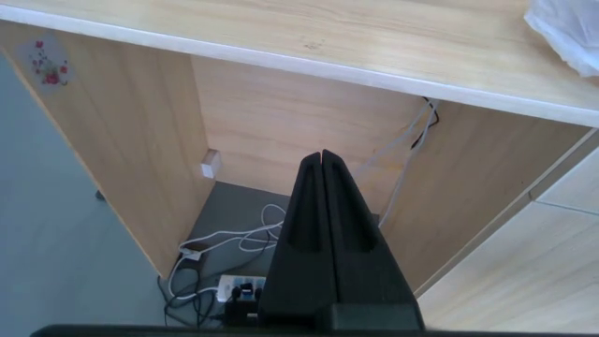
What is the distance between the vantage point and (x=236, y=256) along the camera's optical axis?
1.174m

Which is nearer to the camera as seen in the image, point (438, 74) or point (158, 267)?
point (438, 74)

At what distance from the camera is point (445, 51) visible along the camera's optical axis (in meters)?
0.374

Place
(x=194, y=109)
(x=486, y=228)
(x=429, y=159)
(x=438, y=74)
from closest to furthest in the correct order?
(x=438, y=74) < (x=486, y=228) < (x=429, y=159) < (x=194, y=109)

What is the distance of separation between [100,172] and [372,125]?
29.63 inches

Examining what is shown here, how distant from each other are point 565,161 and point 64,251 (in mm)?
1456

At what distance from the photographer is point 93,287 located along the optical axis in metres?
1.061

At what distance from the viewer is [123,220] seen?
0.769m

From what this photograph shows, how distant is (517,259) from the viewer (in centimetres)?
55.5

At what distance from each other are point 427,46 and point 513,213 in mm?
293

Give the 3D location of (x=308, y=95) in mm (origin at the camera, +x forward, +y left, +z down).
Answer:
(943, -16, -245)

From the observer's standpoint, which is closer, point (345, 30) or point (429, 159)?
point (345, 30)

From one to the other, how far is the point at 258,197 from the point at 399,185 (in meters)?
0.582

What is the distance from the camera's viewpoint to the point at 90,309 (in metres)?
1.018

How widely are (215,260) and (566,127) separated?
3.539 ft

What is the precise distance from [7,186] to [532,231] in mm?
1767

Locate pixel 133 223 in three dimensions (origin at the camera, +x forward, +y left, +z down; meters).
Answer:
(0.813, 0.453, 0.129)

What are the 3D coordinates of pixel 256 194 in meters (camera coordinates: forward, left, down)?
(1.338, 0.201, 0.085)

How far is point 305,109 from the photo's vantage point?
98.4cm

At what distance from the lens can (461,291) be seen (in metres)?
0.692

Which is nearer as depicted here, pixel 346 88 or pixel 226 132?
pixel 346 88

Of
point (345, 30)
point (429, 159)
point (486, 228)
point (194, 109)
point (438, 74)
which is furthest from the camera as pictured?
point (194, 109)

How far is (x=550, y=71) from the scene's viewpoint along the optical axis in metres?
0.368
